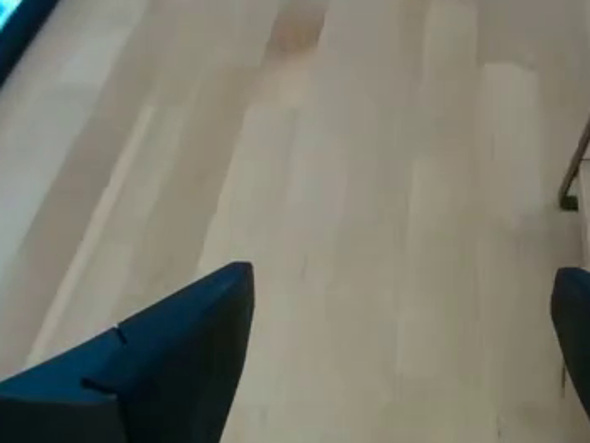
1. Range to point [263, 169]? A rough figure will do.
Looks like 42 centimetres.
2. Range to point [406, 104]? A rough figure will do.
Looks like 42 centimetres.
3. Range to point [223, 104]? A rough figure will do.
Looks like 46 centimetres.
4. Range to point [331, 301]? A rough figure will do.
Looks like 35 centimetres.
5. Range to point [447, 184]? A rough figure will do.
Looks like 38 centimetres.
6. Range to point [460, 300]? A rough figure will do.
Looks like 33 centimetres.
